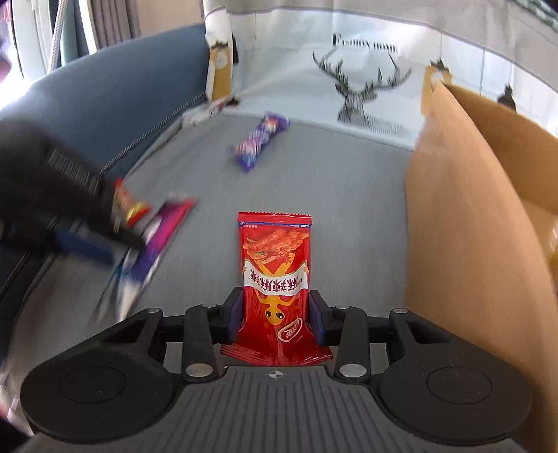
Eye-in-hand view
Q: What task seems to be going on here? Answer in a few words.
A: Picking up small wrapped packets
Q: Of pixel (x=348, y=316) and the red snack packet at (x=276, y=275), is the latter farther from the camera? (yes/no)
A: Yes
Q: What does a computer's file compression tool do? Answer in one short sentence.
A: It shrinks files so that they take up less storage space.
Q: What's the depth to pixel (x=255, y=264)?
A: 5.5 inches
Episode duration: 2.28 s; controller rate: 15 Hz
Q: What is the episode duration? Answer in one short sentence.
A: The episode duration is 2.28 s.
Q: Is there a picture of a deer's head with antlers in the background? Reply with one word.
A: Yes
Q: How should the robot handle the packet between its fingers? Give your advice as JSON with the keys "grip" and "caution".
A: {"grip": "close both fingers gently on its sides", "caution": "avoid squeezing hard, as the contents could be crushed"}
